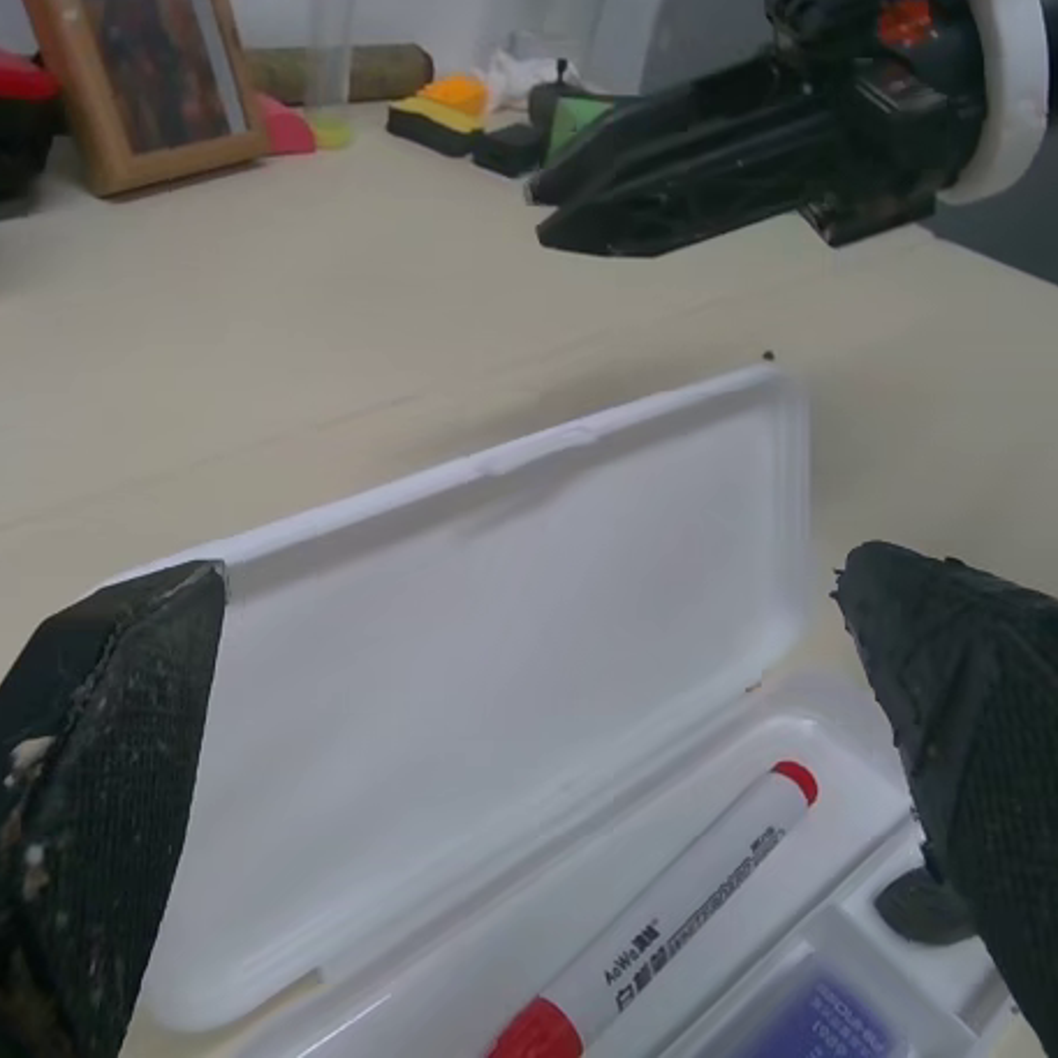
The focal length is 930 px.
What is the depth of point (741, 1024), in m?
0.192
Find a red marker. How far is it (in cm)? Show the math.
Pixel: (600, 982)
Endpoints: (634, 899), (682, 947)
Size in pixels = √((682 − 634)² + (947 − 899)²) = 68 px
Real size ≈ 1.4 cm
Depth = focal length × real size ÷ size in pixels = 930 × 1.4 ÷ 68 = 19.1 cm
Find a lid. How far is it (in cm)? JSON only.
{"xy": [478, 651], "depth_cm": 19.6}
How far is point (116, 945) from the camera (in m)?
0.069
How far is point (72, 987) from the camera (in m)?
0.062
